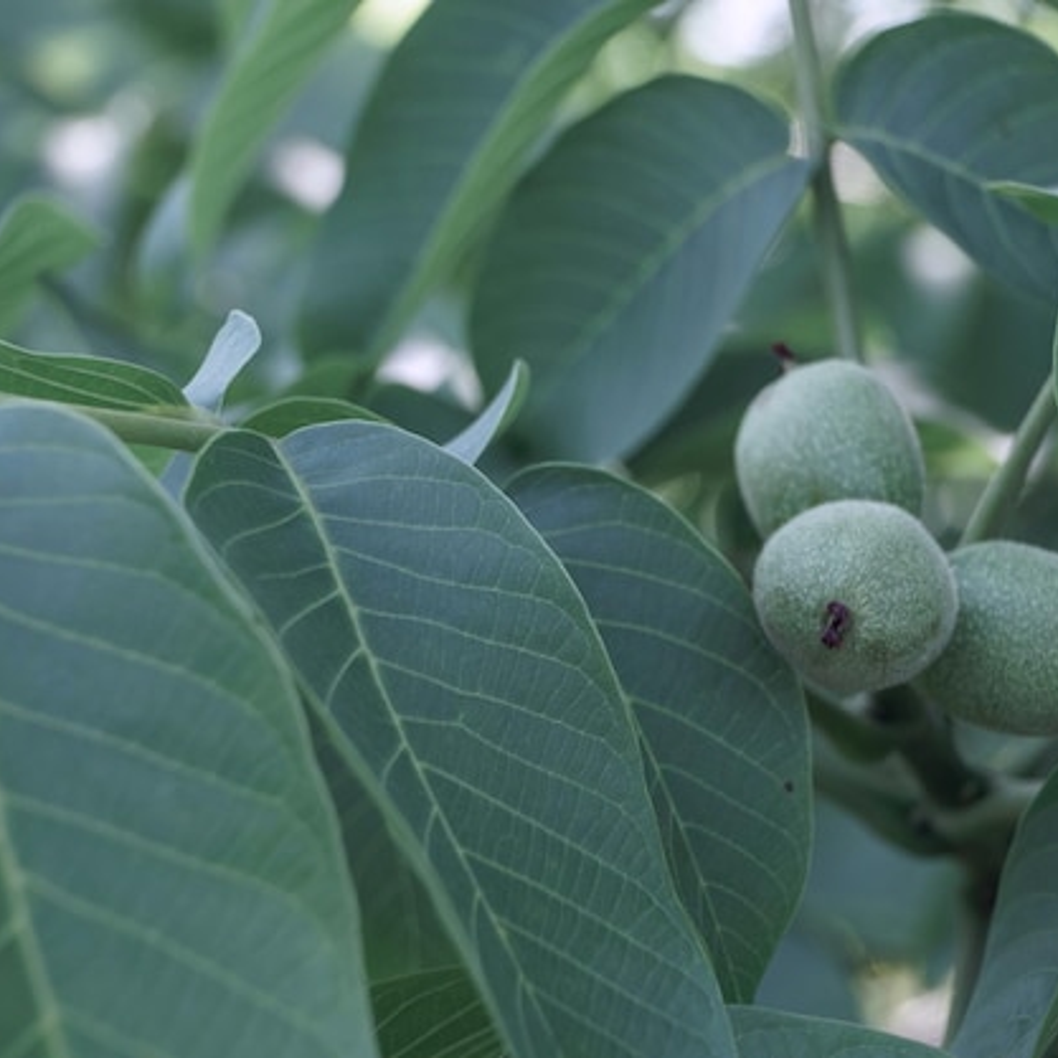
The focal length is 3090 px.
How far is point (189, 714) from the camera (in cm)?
41.6
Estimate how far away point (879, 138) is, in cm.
64.7
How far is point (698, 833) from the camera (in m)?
0.520
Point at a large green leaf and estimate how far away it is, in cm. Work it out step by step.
Pixel: (696, 706)
Edge pixels: (605, 473), (767, 965)
Apparent size = sqrt((767 - 605)^2 + (965 - 473)^2) = 518 px
True size: about 8.8 cm
Depth = focal length * true size / apparent size = 3090 * 8.8 / 518 = 52.5 cm
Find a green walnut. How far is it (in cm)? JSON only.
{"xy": [1031, 643], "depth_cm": 54.3}
